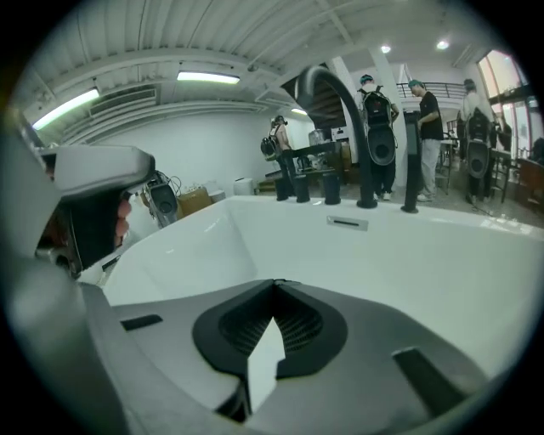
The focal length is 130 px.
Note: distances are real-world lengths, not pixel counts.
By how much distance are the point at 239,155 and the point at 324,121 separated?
3010 mm

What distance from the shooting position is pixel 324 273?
438 mm

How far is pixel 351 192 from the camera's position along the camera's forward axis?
76.77 inches

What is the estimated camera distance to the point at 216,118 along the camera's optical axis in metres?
2.774

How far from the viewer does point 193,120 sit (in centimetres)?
240.7

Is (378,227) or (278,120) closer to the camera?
(378,227)

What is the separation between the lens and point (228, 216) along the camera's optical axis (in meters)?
0.808

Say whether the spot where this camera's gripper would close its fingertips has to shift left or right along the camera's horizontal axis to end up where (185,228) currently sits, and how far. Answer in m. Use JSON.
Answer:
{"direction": "left", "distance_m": 0.493}

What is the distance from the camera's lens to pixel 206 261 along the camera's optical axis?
0.673 meters

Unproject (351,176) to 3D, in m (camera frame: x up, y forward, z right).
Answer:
(0.785, 2.292, 1.577)

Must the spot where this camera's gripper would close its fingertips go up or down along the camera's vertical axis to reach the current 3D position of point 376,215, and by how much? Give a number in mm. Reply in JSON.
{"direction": "up", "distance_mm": 53}

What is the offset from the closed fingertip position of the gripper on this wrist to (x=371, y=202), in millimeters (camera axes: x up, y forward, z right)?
(84, 164, 251)

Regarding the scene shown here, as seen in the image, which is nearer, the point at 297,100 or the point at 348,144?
the point at 348,144

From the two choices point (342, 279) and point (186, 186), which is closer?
point (342, 279)

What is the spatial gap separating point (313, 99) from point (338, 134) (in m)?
1.331

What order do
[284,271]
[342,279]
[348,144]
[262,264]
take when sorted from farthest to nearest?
[348,144], [262,264], [284,271], [342,279]

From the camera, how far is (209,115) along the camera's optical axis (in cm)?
264.0

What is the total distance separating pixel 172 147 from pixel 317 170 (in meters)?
3.285

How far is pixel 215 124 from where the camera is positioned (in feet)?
9.192

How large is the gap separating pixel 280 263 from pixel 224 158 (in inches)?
133.00

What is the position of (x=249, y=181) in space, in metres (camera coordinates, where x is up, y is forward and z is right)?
(0.851, 3.129, -0.593)

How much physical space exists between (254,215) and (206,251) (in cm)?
37.0

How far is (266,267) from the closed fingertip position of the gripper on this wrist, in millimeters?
677

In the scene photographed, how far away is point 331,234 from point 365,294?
0.249 meters

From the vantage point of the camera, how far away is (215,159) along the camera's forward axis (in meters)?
3.001

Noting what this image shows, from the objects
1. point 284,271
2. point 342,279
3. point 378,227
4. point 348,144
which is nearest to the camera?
point 378,227

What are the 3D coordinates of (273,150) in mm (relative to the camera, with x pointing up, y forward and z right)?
(1079, 2012, 3)
